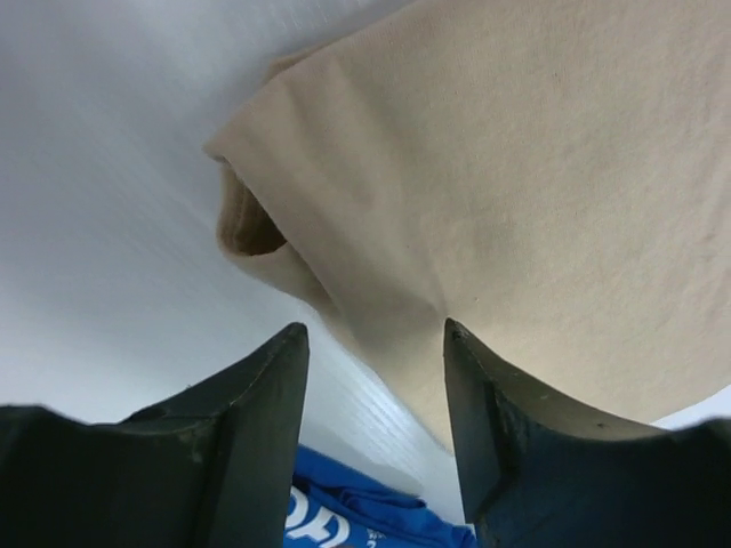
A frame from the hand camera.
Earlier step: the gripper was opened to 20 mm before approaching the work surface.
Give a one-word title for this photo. Laundry
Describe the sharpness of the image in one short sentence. The image is slightly soft, with little fine detail visible.
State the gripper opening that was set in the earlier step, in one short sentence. The gripper was opened to 20 mm.
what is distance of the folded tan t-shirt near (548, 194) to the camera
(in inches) 6.1 inches
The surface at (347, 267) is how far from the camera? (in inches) 5.7 inches
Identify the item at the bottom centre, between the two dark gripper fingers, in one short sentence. It is a piece of blue fabric with white lettering on it.
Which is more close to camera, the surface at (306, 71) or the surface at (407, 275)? the surface at (306, 71)
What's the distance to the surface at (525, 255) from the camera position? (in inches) 6.5 inches
